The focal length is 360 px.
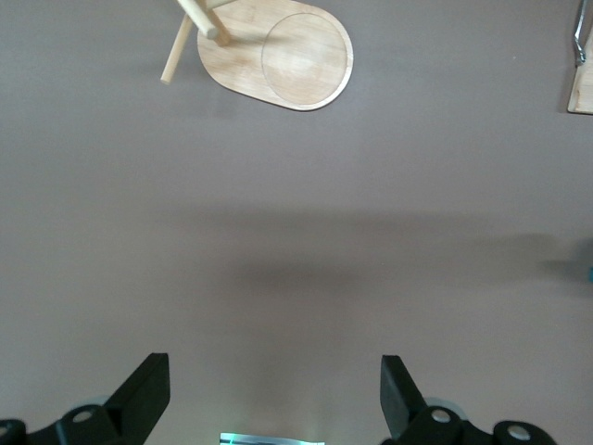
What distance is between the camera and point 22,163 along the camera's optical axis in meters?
0.548

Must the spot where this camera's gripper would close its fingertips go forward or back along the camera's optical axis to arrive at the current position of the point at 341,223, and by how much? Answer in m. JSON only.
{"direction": "forward", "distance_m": 0.396}

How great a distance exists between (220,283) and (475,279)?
16.30 inches

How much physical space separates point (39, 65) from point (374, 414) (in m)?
0.779

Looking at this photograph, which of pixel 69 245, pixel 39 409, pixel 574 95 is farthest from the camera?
pixel 39 409

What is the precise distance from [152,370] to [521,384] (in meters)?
0.697

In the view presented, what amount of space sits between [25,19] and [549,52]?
2.395ft

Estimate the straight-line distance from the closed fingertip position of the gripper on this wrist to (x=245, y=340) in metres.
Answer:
0.477

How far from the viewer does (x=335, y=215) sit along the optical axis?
1.827ft

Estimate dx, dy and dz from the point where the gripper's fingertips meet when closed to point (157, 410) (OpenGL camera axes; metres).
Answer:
(-0.045, -0.009, 0.026)

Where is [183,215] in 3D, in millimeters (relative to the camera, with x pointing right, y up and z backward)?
(-181, 17, -563)

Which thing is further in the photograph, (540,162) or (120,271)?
(120,271)

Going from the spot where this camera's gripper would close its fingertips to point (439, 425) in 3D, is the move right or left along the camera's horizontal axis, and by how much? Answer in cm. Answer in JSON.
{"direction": "right", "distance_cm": 5.0}

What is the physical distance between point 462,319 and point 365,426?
0.876 ft

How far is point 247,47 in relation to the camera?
0.495 m

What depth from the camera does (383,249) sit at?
1.867 ft

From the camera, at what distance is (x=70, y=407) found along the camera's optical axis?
2.160ft

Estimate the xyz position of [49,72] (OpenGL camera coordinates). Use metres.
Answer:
(-0.361, 0.222, -0.515)

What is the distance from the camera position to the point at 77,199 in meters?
0.560

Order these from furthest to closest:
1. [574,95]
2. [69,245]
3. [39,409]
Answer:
[39,409]
[69,245]
[574,95]

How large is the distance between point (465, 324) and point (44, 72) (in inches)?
29.80

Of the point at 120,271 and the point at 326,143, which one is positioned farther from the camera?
the point at 120,271

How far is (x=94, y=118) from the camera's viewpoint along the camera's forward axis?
1.737ft

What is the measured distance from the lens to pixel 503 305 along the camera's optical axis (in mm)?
588

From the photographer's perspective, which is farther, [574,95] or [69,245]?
[69,245]

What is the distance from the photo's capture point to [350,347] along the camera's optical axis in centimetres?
61.3

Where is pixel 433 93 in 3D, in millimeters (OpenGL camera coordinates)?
(191, 190, -510)
